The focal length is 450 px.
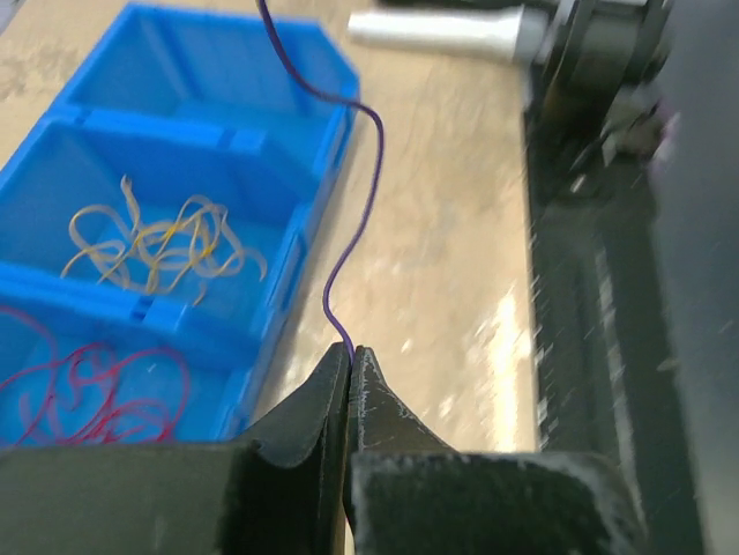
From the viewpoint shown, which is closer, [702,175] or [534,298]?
[534,298]

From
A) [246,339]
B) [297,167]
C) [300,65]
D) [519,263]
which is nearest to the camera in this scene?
[246,339]

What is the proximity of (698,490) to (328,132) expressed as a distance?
0.423 meters

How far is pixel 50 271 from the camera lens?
0.398 metres

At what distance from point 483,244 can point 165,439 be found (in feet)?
1.068

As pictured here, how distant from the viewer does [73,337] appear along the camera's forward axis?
0.398 m

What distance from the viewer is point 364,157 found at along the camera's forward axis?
0.485m

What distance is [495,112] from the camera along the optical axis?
502 mm

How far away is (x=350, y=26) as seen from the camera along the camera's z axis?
0.555 meters

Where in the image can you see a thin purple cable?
(373, 186)

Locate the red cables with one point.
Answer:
(104, 391)

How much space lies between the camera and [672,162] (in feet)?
1.477

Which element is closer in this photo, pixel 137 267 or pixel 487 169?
pixel 137 267

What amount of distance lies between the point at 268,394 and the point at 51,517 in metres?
0.365

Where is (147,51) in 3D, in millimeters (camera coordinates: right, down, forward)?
(-242, -241, 468)

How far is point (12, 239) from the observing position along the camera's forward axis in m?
0.361

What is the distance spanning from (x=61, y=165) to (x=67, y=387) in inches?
7.67

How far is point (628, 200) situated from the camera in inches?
17.04

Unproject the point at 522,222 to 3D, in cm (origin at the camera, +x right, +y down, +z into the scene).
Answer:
(14.2, -5.7, 43.8)
